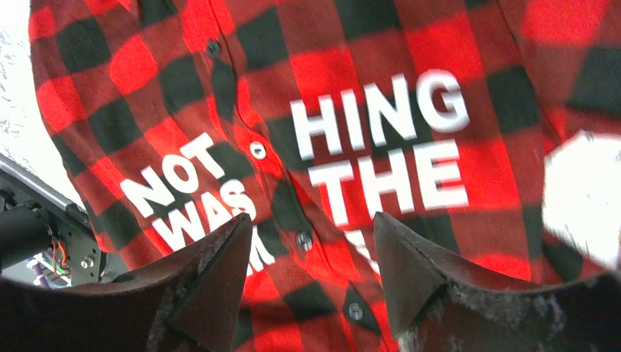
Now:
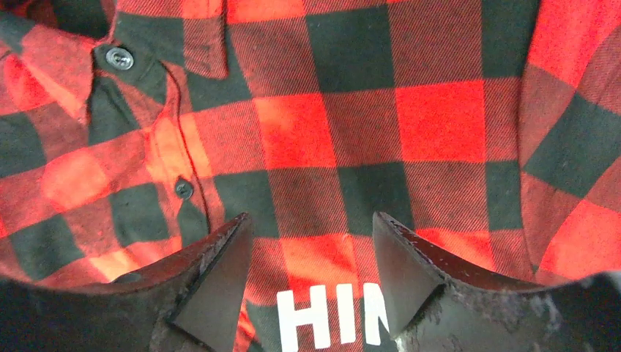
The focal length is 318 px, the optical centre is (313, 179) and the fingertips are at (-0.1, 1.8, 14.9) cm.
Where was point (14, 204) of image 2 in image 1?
[89, 92]
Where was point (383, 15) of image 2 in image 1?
out of view
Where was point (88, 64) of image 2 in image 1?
out of view
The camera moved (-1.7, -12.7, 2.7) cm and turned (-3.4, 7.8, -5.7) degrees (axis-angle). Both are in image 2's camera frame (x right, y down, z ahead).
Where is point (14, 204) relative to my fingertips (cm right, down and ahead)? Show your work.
Match in image 1: (89, 92)
Lens distortion: small
Corrected for the turn = (89, 92) rotated by (3.4, -7.8, 5.7) degrees = (23, 32)
Parallax in y = 32 - 204 = -172 px
Pixels from centre = 32 - 179 = -147 px
Depth = (focal length * move down - pixels from centre * move ahead) / parallax = (318 * (-12.7) - (-147) * 2.7) / (-172) = (-4038.6 - (-396.9)) / (-172) = -3641.7 / (-172) = 21.2 cm
Right of the camera: about -20.2 cm
Down from the camera: about 1.7 cm
From the fingertips = (right, down, depth) - fingertips = (-20.2, 1.7, 21.2) - (-0.1, 1.8, 14.9) = (-20.1, -0.1, 6.3) cm
Would the fingertips close on that exact spot? no
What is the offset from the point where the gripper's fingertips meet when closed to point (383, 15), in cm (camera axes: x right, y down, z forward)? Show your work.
Match in image 1: out of view, so can't triangulate
Depth by eye: about 14.2 cm
Right of the camera = (x - centre x) * depth / focal length = (383 - 313) * 14.2 / 318 = 3.1 cm
Down from the camera = (y - centre y) * depth / focal length = (15 - 179) * 14.2 / 318 = -7.3 cm
From the fingertips = (right, down, depth) - fingertips = (3.1, -7.3, 14.2) - (-0.1, 1.8, 14.9) = (3.2, -9.1, -0.7) cm
Would the fingertips close on that exact spot? no
